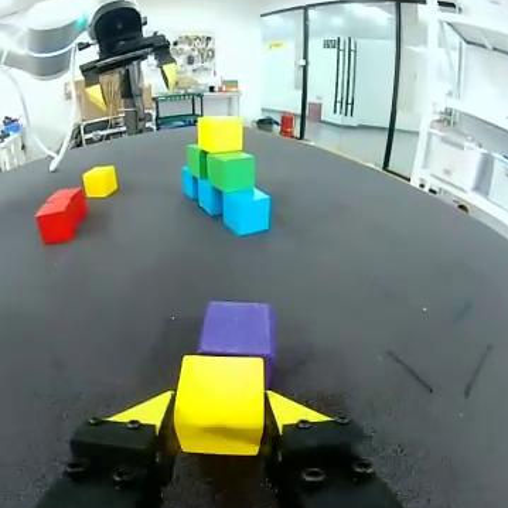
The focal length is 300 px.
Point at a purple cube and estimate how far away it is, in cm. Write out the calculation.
Position in the image: (238, 328)
Endpoints: (203, 330), (274, 344)
Apparent size = sqrt((274 - 203)**2 + (344 - 330)**2) = 72 px
True size ~ 2.9 cm
Depth = focal length * true size / apparent size = 300 * 2.9 / 72 = 12.1 cm
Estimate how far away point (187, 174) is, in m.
0.298
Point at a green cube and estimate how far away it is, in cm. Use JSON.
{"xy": [231, 170], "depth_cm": 22.9}
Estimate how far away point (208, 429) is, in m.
0.089
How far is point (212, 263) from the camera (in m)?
0.212
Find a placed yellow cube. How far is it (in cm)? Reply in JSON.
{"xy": [99, 183], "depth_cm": 31.6}
